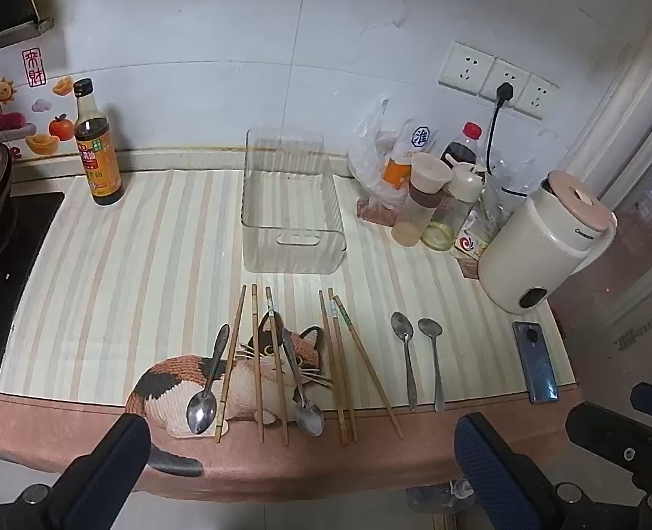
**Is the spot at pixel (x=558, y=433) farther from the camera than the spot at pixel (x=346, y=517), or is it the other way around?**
spot at pixel (x=346, y=517)

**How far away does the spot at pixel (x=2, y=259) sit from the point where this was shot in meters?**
0.455

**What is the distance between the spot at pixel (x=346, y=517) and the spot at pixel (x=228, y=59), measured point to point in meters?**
1.297

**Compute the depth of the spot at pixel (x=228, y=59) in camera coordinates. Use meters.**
0.534

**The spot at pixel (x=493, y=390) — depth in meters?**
0.528

